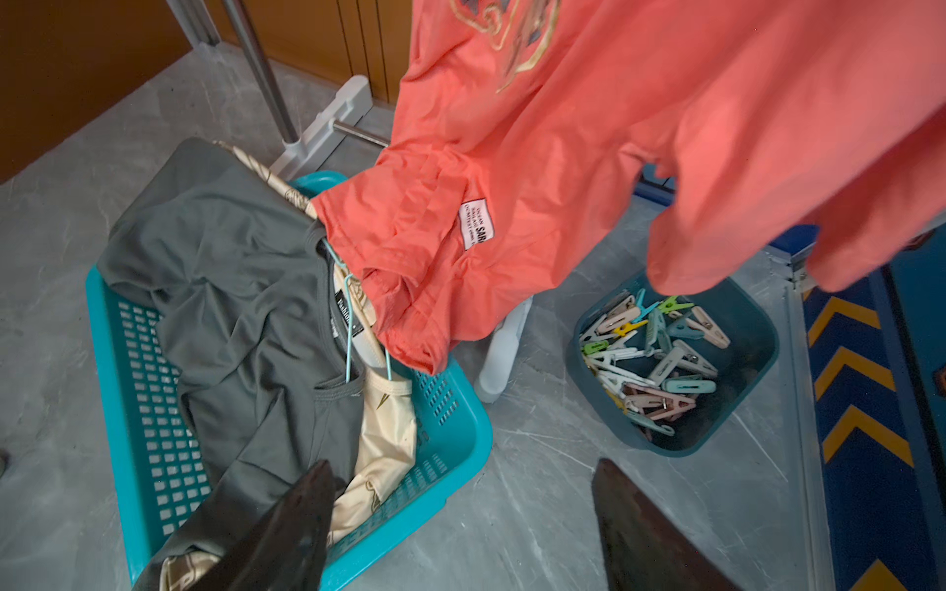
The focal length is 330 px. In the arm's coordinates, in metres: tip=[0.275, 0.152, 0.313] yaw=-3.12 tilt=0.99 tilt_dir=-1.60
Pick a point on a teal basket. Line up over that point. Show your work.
Teal basket: pixel (162, 487)
Where the gripper would land: (446, 487)
Offset right in the picture ~ -0.226 m
Offset up in the picture ~ -0.002 m
Picture right, in the arm's axes = (cos(yaw), sin(yaw)) = (cos(-3.12), sin(-3.12)) = (-1.000, -0.022)
Picture up, in the arm's axes = (-sin(yaw), cos(yaw)) = (0.022, -1.000)
Move = offset right * picture right + offset up * picture up = -0.226 * (-1.000, -0.022) + (-0.002) * (0.022, -1.000) = (0.226, 0.007) m
Target = tip + move = (0.275, 0.152) + (0.226, 0.007) = (0.501, 0.159) m
Distance to move = sqrt(0.226**2 + 0.007**2) = 0.226 m
Lined up before moving (within 0.02 m)? 0.226 >= 0.02, so no
